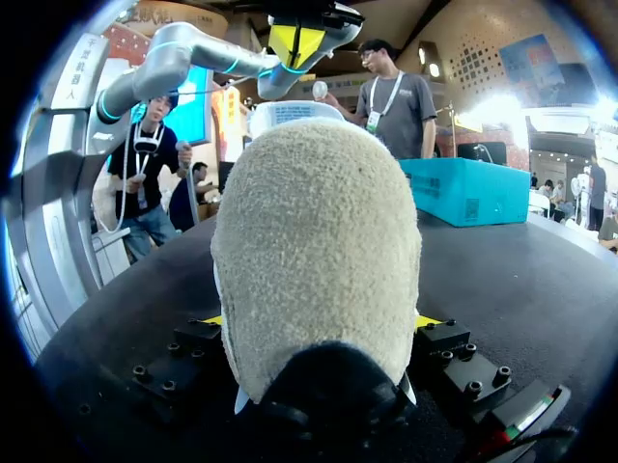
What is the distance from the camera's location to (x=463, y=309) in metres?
0.141

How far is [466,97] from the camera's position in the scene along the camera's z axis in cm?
377.5

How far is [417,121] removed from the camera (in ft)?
3.147

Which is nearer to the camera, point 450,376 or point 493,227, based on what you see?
point 450,376

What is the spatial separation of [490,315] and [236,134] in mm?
5440

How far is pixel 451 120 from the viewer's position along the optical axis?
4311mm

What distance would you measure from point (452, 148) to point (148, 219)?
21.903ft

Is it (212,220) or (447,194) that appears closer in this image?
(447,194)

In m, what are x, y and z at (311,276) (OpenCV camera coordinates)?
(-0.003, 0.009, 0.047)

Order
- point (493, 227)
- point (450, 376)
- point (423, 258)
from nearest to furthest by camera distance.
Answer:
point (450, 376) < point (423, 258) < point (493, 227)

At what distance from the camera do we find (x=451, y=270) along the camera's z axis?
205 millimetres

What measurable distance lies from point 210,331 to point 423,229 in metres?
0.378

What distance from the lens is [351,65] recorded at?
463.4 cm

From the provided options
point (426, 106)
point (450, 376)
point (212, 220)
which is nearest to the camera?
point (450, 376)

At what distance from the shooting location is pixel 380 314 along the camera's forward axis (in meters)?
0.049

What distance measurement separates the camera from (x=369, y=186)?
0.163 ft

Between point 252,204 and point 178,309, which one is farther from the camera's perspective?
point 178,309

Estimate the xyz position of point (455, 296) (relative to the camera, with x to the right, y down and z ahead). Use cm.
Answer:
(12.8, 5.7, 16.0)

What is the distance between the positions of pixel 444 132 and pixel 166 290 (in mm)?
6800

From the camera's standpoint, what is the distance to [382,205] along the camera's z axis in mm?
51

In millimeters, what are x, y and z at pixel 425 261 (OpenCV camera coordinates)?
(130, 31, 234)

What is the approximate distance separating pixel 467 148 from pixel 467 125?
730 millimetres

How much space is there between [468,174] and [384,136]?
84.9 cm
